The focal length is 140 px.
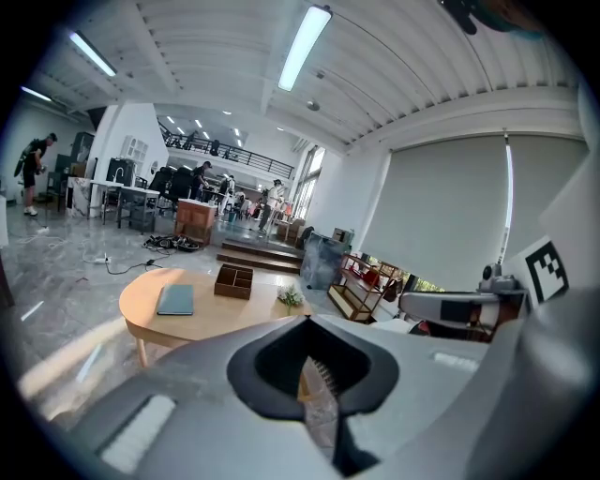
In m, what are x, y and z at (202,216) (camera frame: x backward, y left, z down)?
(-2.005, 1.677, -0.453)

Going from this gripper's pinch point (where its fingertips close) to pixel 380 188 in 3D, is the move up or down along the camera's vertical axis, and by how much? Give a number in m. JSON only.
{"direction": "up", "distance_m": 0.915}

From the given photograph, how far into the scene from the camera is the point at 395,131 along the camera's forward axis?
5.146 feet

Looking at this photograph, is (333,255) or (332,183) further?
(332,183)

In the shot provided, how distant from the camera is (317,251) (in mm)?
2022

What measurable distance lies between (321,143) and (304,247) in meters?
2.310

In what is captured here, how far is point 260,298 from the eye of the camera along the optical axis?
2.476 ft

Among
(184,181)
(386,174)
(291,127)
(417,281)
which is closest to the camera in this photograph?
(417,281)

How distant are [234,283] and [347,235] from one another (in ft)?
6.063

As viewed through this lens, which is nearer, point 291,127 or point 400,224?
point 400,224

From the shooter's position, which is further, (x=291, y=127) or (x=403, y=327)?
(x=291, y=127)

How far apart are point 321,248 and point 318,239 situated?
0.191 meters

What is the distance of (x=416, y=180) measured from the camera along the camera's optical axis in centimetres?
147.2

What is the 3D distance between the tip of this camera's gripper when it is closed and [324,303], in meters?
1.823

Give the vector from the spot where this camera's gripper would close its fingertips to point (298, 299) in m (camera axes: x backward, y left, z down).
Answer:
(-0.670, 0.040, 0.269)

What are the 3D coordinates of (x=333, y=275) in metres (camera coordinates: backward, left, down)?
(-2.070, -0.437, 0.476)

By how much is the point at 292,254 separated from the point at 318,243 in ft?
3.038

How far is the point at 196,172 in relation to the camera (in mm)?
2646

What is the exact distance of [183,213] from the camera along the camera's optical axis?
6.188 feet

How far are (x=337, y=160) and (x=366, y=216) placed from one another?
6.406ft

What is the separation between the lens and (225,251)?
85.17 inches

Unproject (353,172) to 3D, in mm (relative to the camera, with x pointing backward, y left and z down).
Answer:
(-2450, -950, -1372)

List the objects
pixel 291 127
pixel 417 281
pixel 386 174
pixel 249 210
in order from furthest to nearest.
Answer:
pixel 249 210 → pixel 291 127 → pixel 386 174 → pixel 417 281

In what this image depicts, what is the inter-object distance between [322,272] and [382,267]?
891mm

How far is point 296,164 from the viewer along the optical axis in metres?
4.704

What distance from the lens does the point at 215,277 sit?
2.593 feet

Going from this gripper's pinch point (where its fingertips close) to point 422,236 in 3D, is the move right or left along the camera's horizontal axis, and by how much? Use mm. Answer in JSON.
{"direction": "right", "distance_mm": 1350}
